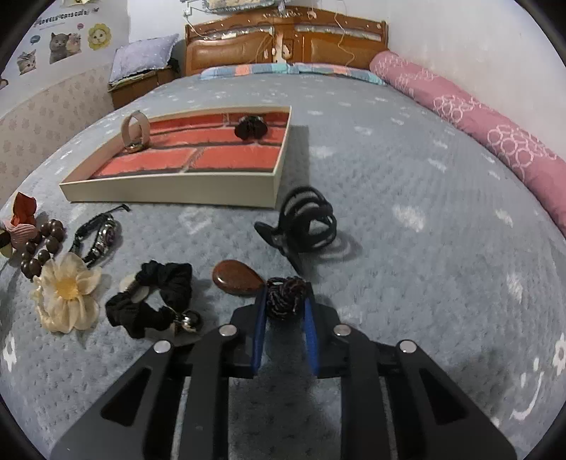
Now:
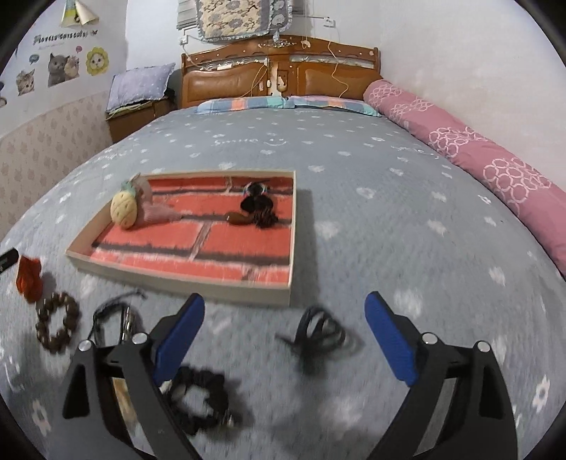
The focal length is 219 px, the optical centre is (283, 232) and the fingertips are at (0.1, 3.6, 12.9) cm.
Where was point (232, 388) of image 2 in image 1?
[199, 291]
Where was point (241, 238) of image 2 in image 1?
[232, 156]
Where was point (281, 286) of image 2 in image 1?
[266, 174]
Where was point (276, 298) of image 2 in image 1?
[261, 197]
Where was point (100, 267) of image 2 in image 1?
[91, 185]
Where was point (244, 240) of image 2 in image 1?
[236, 157]
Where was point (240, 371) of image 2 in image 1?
[212, 272]
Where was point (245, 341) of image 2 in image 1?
[223, 239]
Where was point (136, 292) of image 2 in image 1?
[121, 206]
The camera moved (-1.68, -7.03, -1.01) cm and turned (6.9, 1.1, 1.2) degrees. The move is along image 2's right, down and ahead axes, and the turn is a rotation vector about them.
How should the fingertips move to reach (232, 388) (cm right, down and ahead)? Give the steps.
In image 1: (199, 291)
Lens distortion: too large to triangulate
Depth by eye ≈ 13.9 cm
Right of the camera ≈ -4.1 cm
Down from the camera ≈ 12.6 cm
From the fingertips = (right, down, depth) - fingertips = (-4.1, 12.6, 13.9) - (0.1, 3.6, 12.9) = (-4.2, 9.0, 1.0) cm
If I closed now, would that point be between the fingertips? no
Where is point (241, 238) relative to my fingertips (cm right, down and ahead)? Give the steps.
In image 1: (232, 156)
Lens distortion: too large to triangulate
Depth by eye ≈ 27.8 cm
Right of the camera ≈ -5.5 cm
Down from the camera ≈ 0.8 cm
From the fingertips = (right, down, depth) - fingertips = (-5.5, 0.8, 27.8) - (0.1, 3.6, 12.9) = (-5.6, -2.8, 14.9) cm
If I closed now, would that point be between the fingertips? no
